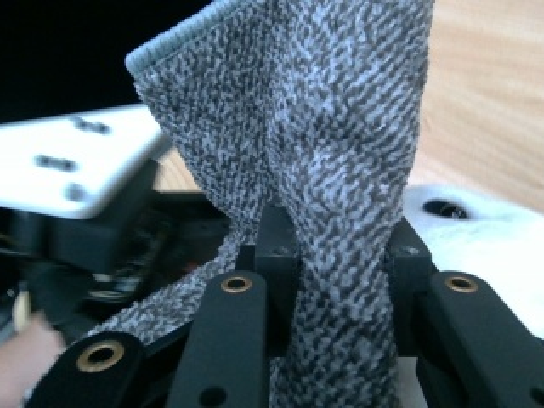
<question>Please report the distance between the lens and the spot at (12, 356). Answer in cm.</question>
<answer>19.8 centimeters.</answer>
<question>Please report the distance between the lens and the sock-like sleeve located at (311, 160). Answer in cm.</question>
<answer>8.1 centimeters.</answer>
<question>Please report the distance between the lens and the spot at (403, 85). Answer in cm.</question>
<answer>7.7 centimeters.</answer>
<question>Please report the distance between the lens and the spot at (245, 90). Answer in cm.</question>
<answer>9.3 centimeters.</answer>
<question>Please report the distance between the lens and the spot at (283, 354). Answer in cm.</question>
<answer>8.0 centimeters.</answer>
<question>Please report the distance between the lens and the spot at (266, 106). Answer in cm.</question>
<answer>9.4 centimeters.</answer>
